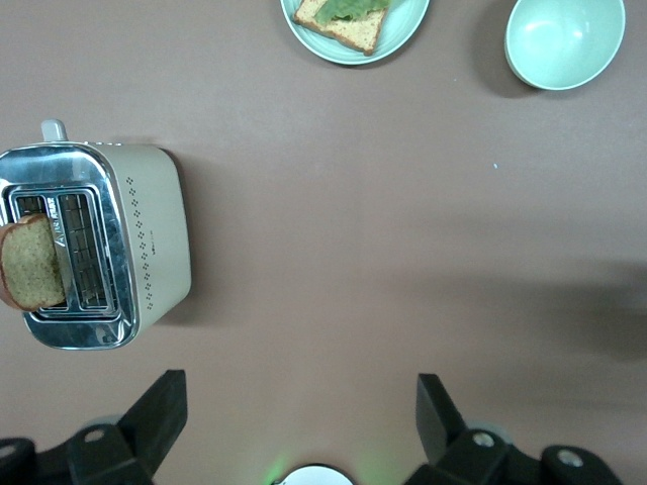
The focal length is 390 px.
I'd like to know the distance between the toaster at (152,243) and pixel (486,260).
18.7 inches
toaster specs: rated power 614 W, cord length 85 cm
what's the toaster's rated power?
The toaster is rated at 614 W.
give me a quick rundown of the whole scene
A cream and chrome toaster with a slice of bread sticking out sits on the left of a plain greyish-beige surface. At the top there's a plate with bread and a green leaf on it, plus an empty mint bowl in the corner. Two black gripper fingers come in from the bottom, with a white rounded object between them at the edge.
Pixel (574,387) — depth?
24.6 inches
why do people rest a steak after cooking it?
Resting lets the juices settle back into the meat so less runs out when you cut it.
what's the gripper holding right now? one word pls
Nothing
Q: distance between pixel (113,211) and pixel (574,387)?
28.3 inches
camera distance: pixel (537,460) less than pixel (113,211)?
Yes
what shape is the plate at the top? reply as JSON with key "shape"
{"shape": "round"}
